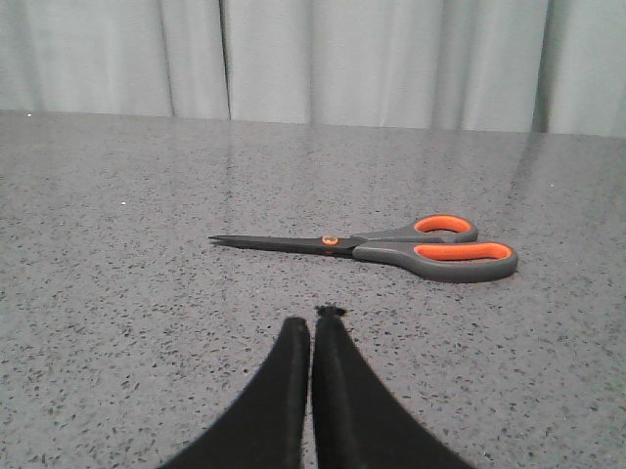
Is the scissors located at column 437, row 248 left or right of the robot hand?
right
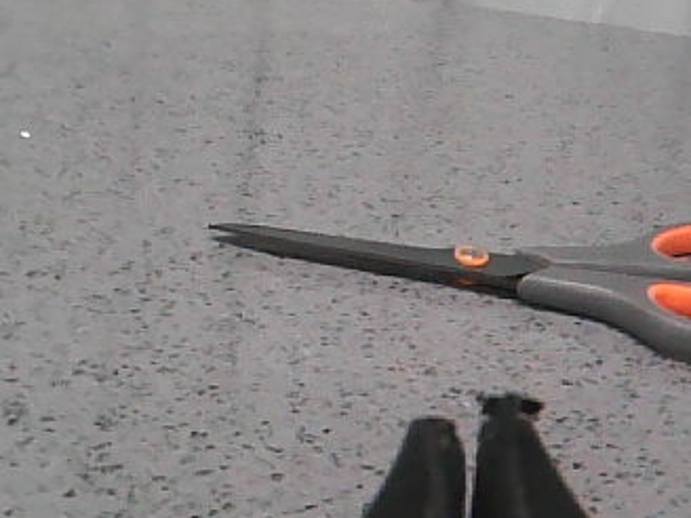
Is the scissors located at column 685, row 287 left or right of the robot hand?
right
